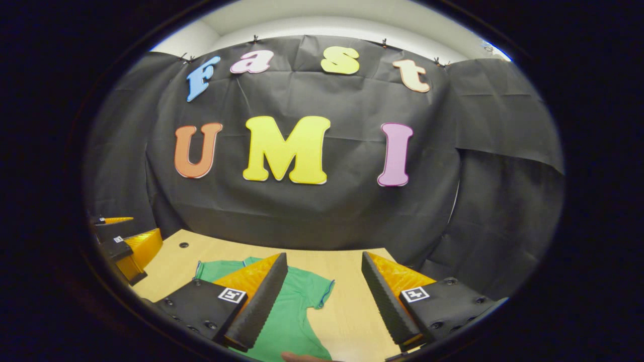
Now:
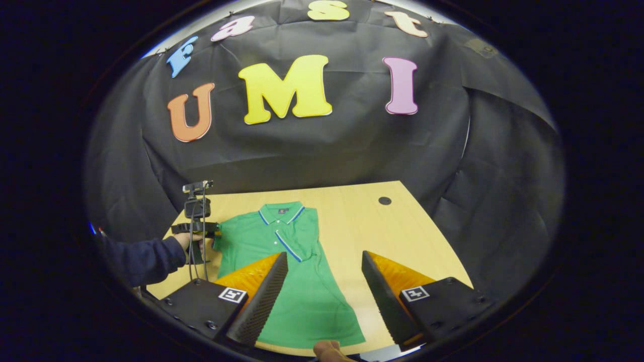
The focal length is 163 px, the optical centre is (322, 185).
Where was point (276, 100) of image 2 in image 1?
[276, 161]
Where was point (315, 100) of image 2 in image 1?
[312, 168]
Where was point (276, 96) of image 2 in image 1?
[276, 156]
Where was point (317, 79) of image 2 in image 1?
[317, 145]
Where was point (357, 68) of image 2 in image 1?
[356, 135]
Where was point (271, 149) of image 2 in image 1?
[264, 207]
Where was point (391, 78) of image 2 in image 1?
[386, 147]
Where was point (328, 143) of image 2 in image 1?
[318, 210]
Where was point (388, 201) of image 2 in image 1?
hidden
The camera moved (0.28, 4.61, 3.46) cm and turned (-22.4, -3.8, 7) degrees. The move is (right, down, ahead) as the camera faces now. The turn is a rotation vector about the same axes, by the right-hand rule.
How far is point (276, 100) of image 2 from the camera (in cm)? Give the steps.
Same point in image 1: (276, 161)
Lens distortion: too large to triangulate
Estimated depth ≈ 53.1 cm
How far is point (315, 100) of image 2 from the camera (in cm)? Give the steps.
Same point in image 1: (312, 168)
Lens distortion: too large to triangulate
Estimated depth ≈ 54.3 cm
